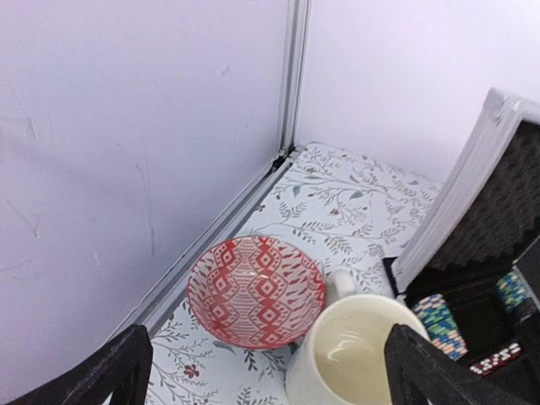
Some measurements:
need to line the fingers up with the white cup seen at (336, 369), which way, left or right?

right

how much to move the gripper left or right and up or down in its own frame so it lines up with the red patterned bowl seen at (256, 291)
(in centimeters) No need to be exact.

left: 1 cm, down: 12 cm

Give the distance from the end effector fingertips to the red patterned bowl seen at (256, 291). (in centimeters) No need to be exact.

about 20 cm

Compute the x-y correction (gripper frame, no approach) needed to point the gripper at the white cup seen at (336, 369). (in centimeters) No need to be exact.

right: 6 cm, down: 14 cm

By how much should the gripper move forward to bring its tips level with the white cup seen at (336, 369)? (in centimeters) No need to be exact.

about 7 cm

